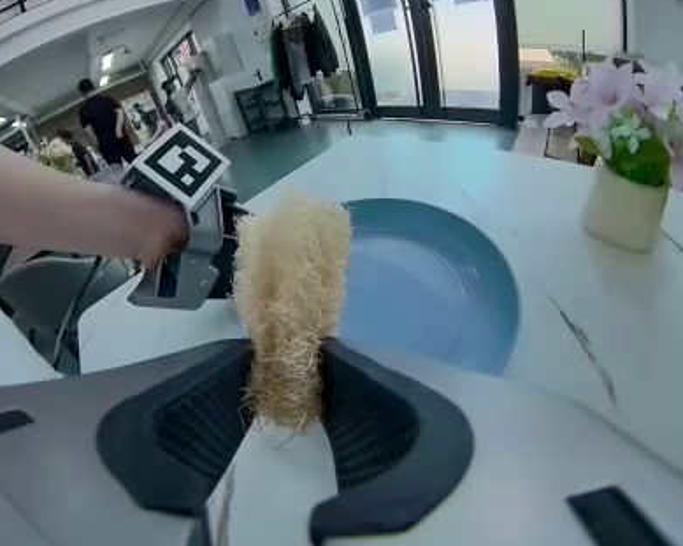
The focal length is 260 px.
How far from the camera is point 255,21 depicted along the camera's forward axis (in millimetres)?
2351

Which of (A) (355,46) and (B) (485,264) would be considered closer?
(B) (485,264)

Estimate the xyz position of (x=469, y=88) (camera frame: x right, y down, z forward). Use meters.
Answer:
(1.302, -1.644, 2.065)

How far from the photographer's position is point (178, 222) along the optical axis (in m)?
0.188

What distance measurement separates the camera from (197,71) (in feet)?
10.190

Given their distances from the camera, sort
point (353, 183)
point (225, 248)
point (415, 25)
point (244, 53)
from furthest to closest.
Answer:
point (244, 53), point (415, 25), point (353, 183), point (225, 248)

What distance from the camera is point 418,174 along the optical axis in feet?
1.409

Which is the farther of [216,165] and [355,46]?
[355,46]

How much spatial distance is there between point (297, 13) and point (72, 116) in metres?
4.959

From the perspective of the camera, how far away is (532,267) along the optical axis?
26.7cm

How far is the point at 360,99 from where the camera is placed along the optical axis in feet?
8.927

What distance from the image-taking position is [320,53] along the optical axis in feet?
7.193

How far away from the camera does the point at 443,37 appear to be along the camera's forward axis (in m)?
1.819

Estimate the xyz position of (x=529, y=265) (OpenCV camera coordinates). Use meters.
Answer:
(0.202, 0.001, 0.270)

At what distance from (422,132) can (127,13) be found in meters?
3.928

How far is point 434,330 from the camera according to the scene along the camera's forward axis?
25.0 centimetres

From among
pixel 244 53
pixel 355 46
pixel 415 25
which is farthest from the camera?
pixel 244 53

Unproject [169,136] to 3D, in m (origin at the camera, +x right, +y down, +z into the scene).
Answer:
(-0.149, -0.116, 0.179)

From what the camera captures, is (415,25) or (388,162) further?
(415,25)

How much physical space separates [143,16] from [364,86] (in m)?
3.988

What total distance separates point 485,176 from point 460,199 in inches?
3.02

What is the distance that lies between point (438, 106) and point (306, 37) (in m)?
1.609

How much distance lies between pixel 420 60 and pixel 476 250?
2.793 m
